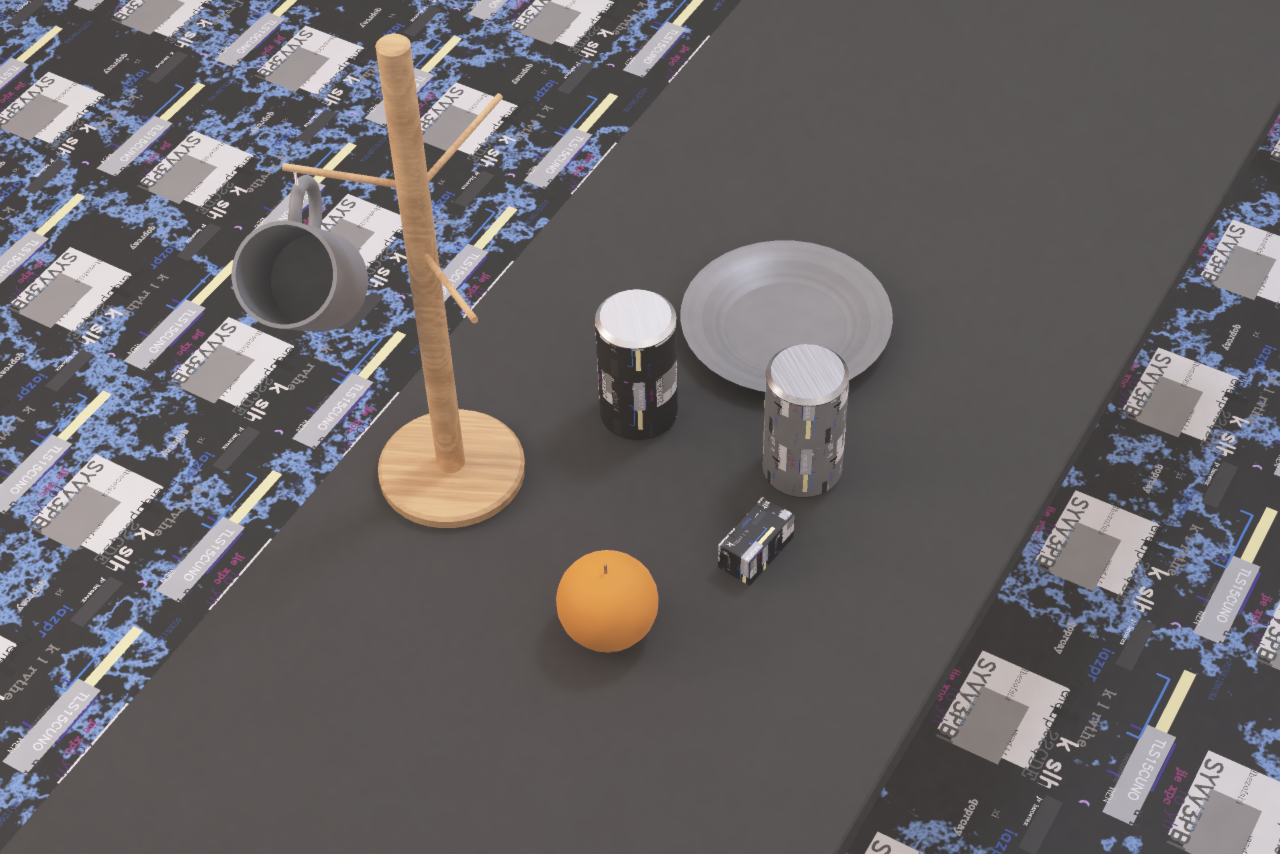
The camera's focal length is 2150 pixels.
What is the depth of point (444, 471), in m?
1.774
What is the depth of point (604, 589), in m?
1.622
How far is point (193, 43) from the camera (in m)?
3.218
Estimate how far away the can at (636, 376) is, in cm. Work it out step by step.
Physical size ≈ 13.1 cm
Opposite edges: (635, 290), (637, 440)
Apparent size = √((637 - 635)² + (440 - 290)²) = 150 px
Distance = focal length × physical size / apparent size = 2150 × 13.1 / 150 = 187.8 cm
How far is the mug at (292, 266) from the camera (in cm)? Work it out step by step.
Physical size ≈ 9.0 cm
Opposite edges: (266, 224), (330, 329)
Apparent size = √((330 - 266)² + (329 - 224)²) = 123 px
Distance = focal length × physical size / apparent size = 2150 × 9.0 / 123 = 157.3 cm
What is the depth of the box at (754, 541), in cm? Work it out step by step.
Physical size ≈ 6.8 cm
Opposite edges: (727, 572), (784, 509)
Apparent size = √((784 - 727)² + (572 - 509)²) = 85 px
Distance = focal length × physical size / apparent size = 2150 × 6.8 / 85 = 172.0 cm
